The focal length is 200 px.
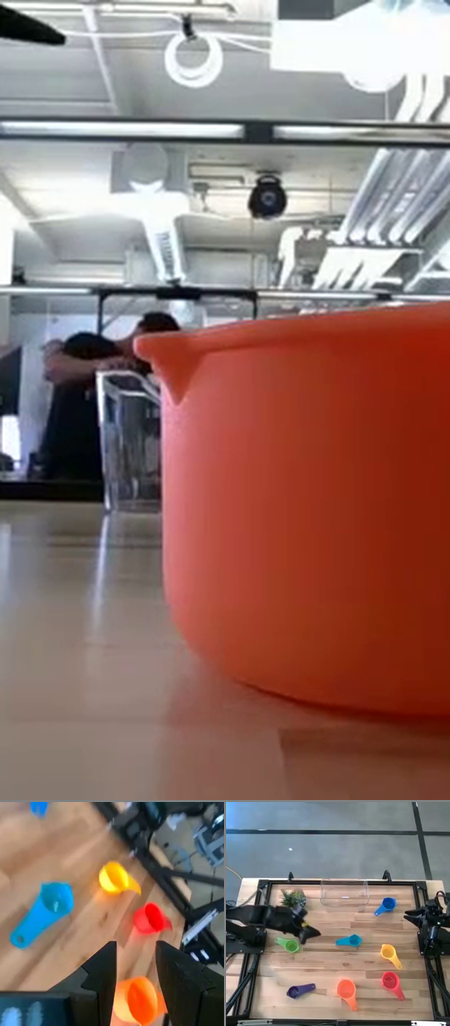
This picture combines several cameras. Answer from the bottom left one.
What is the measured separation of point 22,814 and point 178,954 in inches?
17.75

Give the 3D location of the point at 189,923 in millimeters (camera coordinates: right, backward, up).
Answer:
(284, -726, -33)

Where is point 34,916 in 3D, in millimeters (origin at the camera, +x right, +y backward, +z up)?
(-126, -332, -5)

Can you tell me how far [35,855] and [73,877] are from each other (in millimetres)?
87

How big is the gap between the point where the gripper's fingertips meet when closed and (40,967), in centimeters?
26.8

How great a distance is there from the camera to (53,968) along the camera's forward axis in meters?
0.347

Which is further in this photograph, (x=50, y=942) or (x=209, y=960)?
(x=209, y=960)

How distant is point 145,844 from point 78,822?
22.6 centimetres

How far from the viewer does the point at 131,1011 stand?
373 mm

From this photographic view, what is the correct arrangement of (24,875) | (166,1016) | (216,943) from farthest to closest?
(216,943) → (166,1016) → (24,875)

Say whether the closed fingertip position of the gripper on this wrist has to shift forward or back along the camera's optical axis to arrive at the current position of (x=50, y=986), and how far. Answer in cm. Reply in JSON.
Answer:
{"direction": "forward", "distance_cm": 22.3}

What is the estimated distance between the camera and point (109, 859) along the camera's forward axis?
1.826ft

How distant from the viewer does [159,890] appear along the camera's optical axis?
680 mm

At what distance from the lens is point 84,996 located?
44 mm

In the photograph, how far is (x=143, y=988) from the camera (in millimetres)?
395

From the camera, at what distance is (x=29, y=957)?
327 mm

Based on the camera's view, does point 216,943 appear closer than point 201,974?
No

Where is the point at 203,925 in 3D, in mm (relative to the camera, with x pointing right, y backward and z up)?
(305, -659, -37)

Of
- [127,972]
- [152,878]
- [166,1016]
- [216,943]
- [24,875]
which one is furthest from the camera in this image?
[216,943]

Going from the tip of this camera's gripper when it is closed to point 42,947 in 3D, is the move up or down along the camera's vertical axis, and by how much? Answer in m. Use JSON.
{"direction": "down", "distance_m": 0.037}

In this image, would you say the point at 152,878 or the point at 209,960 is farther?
the point at 209,960

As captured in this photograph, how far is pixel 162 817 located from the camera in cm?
53.9

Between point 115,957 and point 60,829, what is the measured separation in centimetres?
45.8

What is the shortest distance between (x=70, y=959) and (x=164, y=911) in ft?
1.252

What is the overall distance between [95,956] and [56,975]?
0.289 metres

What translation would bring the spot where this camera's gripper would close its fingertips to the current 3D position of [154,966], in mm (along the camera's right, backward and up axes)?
(97, -412, -117)

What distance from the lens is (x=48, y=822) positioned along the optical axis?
1.500ft
